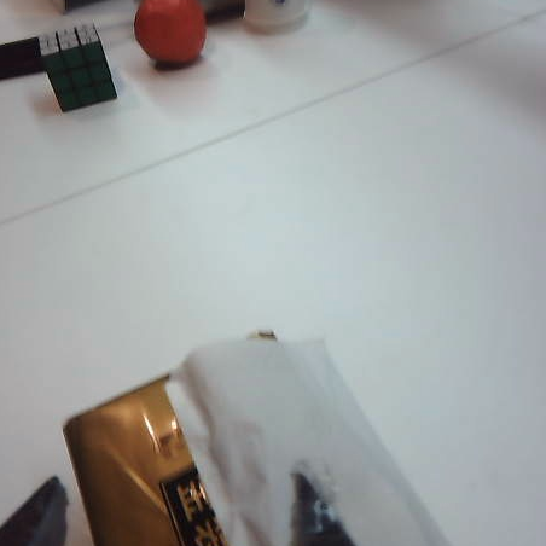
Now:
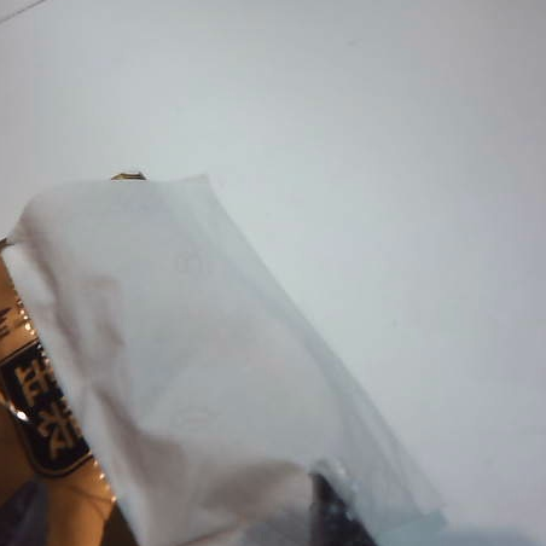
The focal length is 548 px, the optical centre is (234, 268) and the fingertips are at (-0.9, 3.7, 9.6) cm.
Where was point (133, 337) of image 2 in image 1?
[274, 478]
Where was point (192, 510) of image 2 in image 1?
out of view
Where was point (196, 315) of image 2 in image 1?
[322, 467]
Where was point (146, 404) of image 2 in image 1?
[284, 537]
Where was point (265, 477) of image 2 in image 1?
out of view
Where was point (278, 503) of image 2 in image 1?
out of view
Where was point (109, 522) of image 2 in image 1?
out of view
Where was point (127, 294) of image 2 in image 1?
[269, 440]
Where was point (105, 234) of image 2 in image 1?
[251, 388]
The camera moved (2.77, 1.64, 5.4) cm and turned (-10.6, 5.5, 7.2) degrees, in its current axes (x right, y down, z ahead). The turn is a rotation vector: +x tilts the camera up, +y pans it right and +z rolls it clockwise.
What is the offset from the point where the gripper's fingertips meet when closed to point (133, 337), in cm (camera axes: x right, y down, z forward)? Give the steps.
Same point in image 1: (274, 478)
Lens distortion: small
With the camera's turn undone = (274, 478) rotated by (10.6, -5.5, -7.2) degrees = (239, 365)
Disparity in x = 239 − 133 = 106 px
Pixels from centre = 239 − 234 = 5 px
Depth = (focal length × move right − pixels from centre × move ahead) ÷ disparity = (548 × 2.77 − 5 × 5.4) ÷ 106 = (1517.96 − 27) ÷ 106 = 1490.96 ÷ 106 = 14.1 cm
Right of the camera = (x − centre x) × depth ÷ focal length = (133 − 234) × 14.1 ÷ 548 = -2.6 cm
Down from the camera = (y − centre y) × depth ÷ focal length = (337 − 268) × 14.1 ÷ 548 = 1.8 cm
Offset = (right, down, depth) − fingertips = (-2.6, 1.8, 14.1) − (-0.9, 3.7, 9.6) = (-1.7, -1.9, 4.5) cm
Would the fingertips close on that exact spot? no
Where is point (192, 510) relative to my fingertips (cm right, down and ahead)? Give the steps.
Same point in image 1: out of view, so can't triangulate
Depth by eye ≈ 12.1 cm
Right of the camera = (x − centre x) × depth ÷ focal length = (192 − 234) × 12.1 ÷ 548 = -0.9 cm
Down from the camera = (y − centre y) × depth ÷ focal length = (510 − 268) × 12.1 ÷ 548 = 5.3 cm
Offset = (right, down, depth) − fingertips = (-0.9, 5.3, 12.1) − (-0.9, 3.7, 9.6) = (0.0, 1.6, 2.5) cm
Would the fingertips close on that exact spot? no
